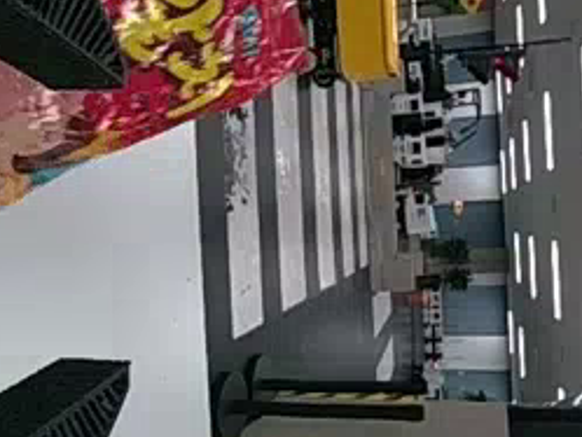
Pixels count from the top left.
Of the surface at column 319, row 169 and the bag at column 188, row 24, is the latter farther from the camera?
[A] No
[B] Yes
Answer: A
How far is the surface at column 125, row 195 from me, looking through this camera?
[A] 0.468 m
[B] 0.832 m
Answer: A
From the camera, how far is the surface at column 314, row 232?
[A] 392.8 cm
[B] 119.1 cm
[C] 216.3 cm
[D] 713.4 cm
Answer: A
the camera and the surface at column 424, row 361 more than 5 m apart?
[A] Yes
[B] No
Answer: A
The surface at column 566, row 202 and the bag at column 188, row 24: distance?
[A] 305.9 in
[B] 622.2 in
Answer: A
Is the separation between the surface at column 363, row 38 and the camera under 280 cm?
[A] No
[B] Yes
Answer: A
